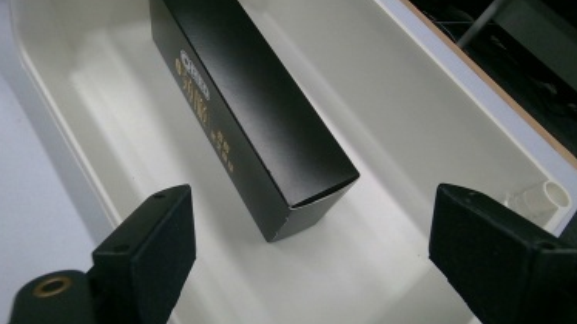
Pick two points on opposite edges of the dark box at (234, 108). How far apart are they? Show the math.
True size: about 6.8 cm
Edge pixels: (202, 127), (290, 76)
Size in the image = sqrt((290 - 202)^2 + (127 - 76)^2) = 102 px
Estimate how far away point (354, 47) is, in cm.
26.2
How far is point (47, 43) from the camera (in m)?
0.205
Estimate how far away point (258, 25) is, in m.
0.307
